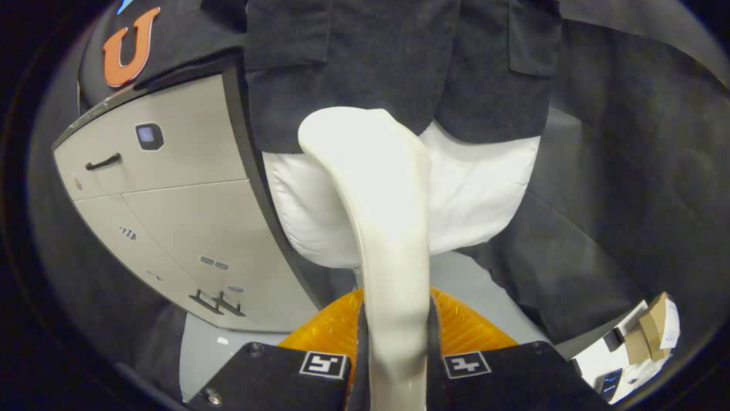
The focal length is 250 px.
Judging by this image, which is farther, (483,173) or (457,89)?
(483,173)

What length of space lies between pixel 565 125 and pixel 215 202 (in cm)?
97.3

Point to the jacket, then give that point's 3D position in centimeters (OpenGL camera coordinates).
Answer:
(395, 25), at (1.8, 17.8, -15.8)

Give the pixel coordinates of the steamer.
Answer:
(379, 217)

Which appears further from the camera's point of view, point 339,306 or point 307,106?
point 307,106

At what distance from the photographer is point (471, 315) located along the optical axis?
102 millimetres

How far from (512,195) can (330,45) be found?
1.034 feet

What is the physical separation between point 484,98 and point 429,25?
0.110 meters

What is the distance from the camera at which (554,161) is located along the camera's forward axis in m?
0.675

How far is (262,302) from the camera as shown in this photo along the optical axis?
50.0 cm

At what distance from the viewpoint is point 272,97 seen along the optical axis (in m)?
0.196

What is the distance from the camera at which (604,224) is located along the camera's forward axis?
536 mm

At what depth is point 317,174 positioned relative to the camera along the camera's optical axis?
241 mm

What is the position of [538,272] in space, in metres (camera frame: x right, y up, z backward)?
(0.731, -0.355, -0.844)

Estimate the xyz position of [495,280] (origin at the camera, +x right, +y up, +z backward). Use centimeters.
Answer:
(65.7, -46.4, -110.9)

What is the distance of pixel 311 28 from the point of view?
5.98 inches

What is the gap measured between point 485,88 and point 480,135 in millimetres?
63

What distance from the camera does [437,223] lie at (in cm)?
31.5

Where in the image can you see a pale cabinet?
[164, 195]

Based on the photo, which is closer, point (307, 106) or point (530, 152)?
point (307, 106)

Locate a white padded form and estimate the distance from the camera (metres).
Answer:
(479, 195), 0.299 metres
